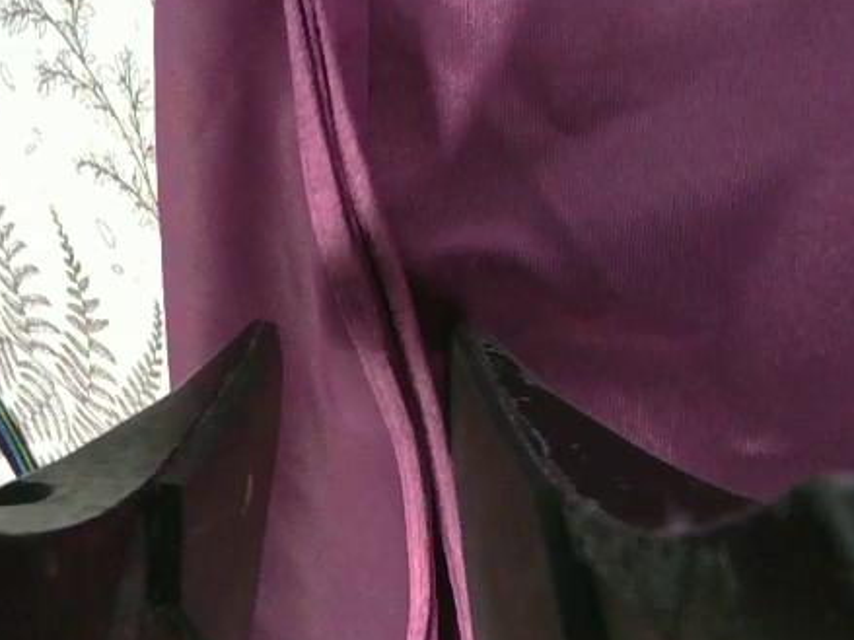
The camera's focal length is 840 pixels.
### From the wrist camera, does the thin cloth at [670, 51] show up left or right of the gripper?
(A) right (B) left
(A) right

### Would moving the gripper 30 millimetres in its pointing direction leave it still before the thin cloth?
(A) Yes (B) No
(B) No

